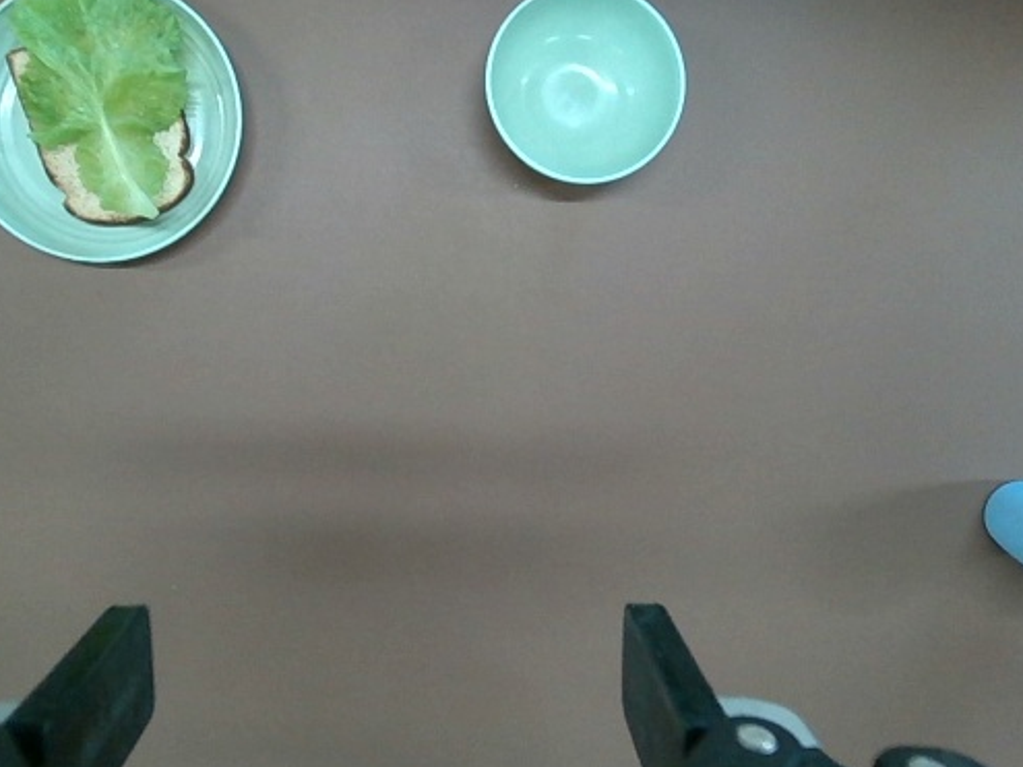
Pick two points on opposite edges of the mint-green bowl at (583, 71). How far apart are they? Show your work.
Actual span ≈ 13.4 cm
Edge pixels: (486, 81), (685, 81)
Span in the image = 685 − 486 = 199 px
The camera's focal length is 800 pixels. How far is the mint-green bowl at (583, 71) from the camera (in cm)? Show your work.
Depth = focal length × actual span ÷ span in the image = 800 × 13.4 ÷ 199 = 53.9 cm
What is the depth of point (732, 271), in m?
0.596
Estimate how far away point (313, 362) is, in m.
0.589
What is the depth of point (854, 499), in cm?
60.8
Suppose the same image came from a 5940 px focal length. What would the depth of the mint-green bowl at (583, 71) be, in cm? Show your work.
Depth = focal length × actual span ÷ span in the image = 5940 × 13.4 ÷ 199 = 400.0 cm
